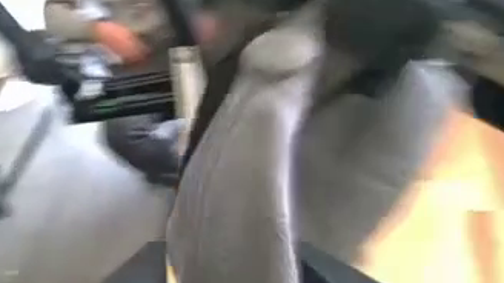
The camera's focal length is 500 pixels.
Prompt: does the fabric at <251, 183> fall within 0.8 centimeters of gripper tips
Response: No

